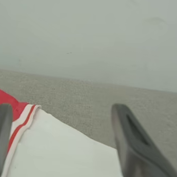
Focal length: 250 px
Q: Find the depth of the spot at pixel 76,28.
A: 50.3 centimeters
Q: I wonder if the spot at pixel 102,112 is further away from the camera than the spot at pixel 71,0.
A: no
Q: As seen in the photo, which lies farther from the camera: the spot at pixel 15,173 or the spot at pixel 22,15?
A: the spot at pixel 22,15
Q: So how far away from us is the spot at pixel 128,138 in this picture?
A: 8.9 centimeters
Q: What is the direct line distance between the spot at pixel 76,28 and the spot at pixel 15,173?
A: 35.9 centimeters
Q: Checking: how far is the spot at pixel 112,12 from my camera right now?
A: 48.8 centimeters
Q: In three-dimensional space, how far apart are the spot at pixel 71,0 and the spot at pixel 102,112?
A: 26.3 centimeters
